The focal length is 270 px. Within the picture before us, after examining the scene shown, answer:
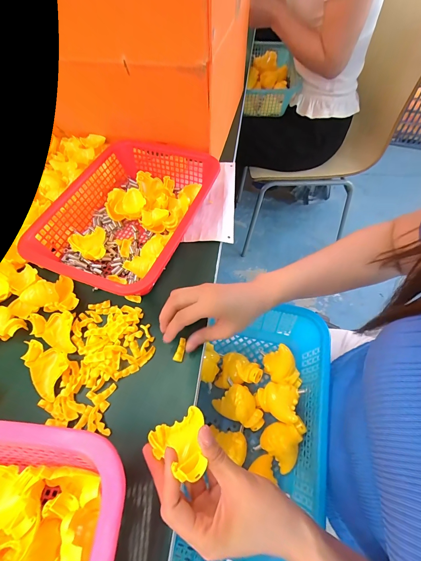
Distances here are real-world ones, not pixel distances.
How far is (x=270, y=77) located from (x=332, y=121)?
237mm

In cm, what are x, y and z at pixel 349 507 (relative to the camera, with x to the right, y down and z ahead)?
(15.7, 25.7, 30.1)

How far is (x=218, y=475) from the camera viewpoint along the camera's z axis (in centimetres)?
22.7

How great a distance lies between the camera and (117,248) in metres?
0.441

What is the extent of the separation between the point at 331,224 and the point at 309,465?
4.476 feet

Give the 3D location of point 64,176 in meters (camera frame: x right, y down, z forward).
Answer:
(-0.268, -0.191, 0.489)

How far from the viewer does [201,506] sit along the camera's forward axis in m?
0.239

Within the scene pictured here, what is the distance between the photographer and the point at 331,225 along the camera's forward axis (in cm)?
147.4

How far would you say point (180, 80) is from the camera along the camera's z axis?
38.6 centimetres

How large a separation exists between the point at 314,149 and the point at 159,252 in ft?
2.517

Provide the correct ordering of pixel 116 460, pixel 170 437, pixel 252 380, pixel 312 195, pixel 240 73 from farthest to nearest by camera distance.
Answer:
pixel 312 195 > pixel 240 73 > pixel 252 380 > pixel 170 437 > pixel 116 460

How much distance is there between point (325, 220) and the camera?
58.29 inches

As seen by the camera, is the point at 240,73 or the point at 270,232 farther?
the point at 270,232

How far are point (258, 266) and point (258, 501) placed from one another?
118.0 cm

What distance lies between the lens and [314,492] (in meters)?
0.326

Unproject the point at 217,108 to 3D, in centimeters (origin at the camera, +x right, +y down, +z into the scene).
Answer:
(2.1, -52.5, 81.0)

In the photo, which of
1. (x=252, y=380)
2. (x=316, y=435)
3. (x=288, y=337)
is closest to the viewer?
(x=316, y=435)

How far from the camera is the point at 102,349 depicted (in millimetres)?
344

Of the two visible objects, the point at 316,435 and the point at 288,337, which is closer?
the point at 316,435

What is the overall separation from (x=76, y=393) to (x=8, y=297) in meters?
0.187

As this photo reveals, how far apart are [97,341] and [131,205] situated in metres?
0.226

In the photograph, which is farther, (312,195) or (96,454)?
(312,195)

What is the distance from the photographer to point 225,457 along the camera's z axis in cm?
23.5
